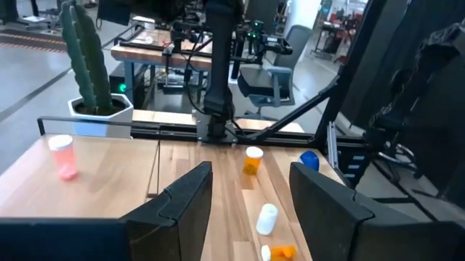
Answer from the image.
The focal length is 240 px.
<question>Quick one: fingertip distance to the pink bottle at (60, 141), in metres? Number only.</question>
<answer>0.320</answer>
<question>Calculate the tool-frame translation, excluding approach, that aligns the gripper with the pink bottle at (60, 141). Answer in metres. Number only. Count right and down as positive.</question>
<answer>-0.246, 0.064</answer>
